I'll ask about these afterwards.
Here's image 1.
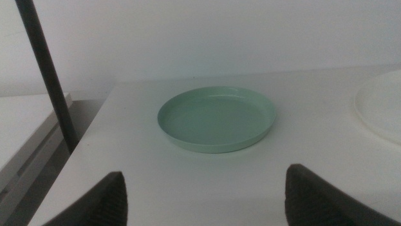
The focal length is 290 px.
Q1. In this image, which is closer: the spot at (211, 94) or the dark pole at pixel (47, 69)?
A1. Pretty sure it's the dark pole at pixel (47, 69).

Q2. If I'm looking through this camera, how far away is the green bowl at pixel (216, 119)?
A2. 0.484m or so.

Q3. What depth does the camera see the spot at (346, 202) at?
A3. It's about 0.085m away.

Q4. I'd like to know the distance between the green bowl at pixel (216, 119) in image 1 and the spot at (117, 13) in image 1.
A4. 0.299m

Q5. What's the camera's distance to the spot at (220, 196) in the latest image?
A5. Approximately 0.334m.

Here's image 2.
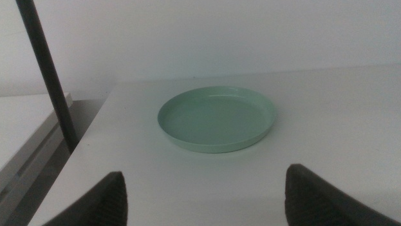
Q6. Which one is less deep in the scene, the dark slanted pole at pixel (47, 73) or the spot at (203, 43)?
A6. The dark slanted pole at pixel (47, 73) is the nearer one.

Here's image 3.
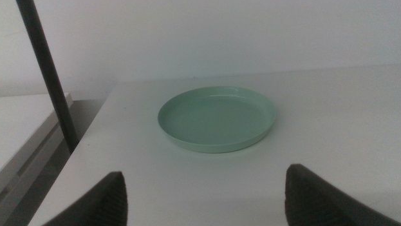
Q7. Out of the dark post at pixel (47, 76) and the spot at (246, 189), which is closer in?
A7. The spot at (246, 189) is closer.

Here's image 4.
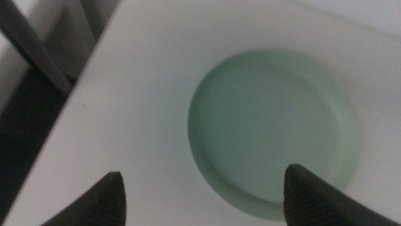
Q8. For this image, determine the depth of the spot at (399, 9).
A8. Estimated at 0.359m.

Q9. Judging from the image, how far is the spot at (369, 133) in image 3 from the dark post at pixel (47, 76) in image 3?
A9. approx 0.458m

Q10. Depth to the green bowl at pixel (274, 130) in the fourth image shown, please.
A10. It's 0.332m away.

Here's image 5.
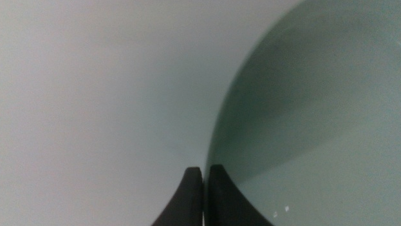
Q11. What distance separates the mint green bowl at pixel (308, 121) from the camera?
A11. Roughly 0.160m.

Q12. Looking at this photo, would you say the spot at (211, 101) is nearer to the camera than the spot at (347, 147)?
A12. no

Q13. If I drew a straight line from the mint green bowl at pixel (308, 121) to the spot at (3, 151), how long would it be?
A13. It's about 0.226m.

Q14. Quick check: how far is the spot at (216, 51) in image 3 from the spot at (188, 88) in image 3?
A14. About 0.099m apart.

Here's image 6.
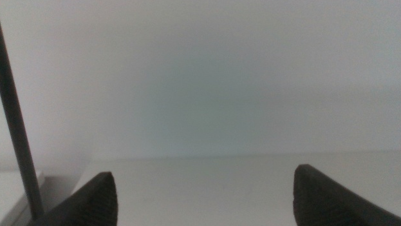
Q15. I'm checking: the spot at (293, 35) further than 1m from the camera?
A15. no

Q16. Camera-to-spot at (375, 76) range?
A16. Roughly 0.647m from the viewpoint.

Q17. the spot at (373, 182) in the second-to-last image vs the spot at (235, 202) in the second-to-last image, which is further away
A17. That would be the spot at (373, 182) in the second-to-last image.

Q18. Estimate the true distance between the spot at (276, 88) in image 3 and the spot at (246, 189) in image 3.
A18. Best guess: 0.291m.

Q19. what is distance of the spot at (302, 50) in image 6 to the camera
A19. It's about 0.620m away.

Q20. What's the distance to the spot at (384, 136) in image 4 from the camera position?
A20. 0.354m.

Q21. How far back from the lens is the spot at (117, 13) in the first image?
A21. Close to 0.581m.

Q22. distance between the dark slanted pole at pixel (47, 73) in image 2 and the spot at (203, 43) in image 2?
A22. Roughly 0.318m in a straight line.

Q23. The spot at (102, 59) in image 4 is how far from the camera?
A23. It's about 0.333m away.

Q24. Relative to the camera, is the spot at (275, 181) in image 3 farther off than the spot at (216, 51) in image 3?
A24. no

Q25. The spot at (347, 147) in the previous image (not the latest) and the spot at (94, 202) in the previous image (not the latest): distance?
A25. About 0.188m, straight-line.

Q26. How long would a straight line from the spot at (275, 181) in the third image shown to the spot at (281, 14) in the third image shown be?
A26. Somewhere around 0.367m.

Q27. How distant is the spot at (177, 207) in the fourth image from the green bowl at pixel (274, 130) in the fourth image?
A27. roughly 0.137m

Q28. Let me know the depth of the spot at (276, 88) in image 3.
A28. The spot at (276, 88) in image 3 sits about 0.579m away.

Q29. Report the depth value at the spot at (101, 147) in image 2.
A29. Maybe 0.442m.

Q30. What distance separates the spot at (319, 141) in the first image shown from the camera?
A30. About 0.413m from the camera.

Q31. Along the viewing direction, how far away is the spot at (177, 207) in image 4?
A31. I'd say 0.292m.

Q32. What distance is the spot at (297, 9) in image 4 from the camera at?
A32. Looks like 0.398m.

